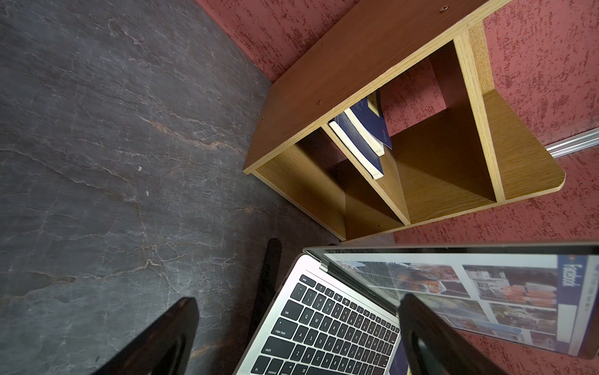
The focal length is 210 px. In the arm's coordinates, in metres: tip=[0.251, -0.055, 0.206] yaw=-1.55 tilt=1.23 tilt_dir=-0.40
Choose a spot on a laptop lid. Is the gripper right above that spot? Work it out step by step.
Laptop lid: at (518, 293)
Spot straight below the gripper: (145, 318)
Error right in the image ≈ 0.200 m
Error up in the image ≈ 0.015 m
Image right, in the arm's axes = (cos(yaw), sin(yaw)) = (cos(-1.55), sin(-1.55)) = (0.021, -1.000)
Image up, in the arm's axes = (-sin(yaw), cos(yaw)) = (1.000, 0.021)
Move = error right * image right + error up * image up = 0.200 * (0.021, -1.000) + 0.015 * (1.000, 0.021) = (0.019, -0.200) m
Goal = tip + move = (0.251, -0.055) + (0.019, -0.200) = (0.270, -0.255) m
Distance to move = sqrt(0.019^2 + (-0.200)^2) = 0.201 m
Lined up (within 0.02 m)? 0.201 >= 0.02, so no
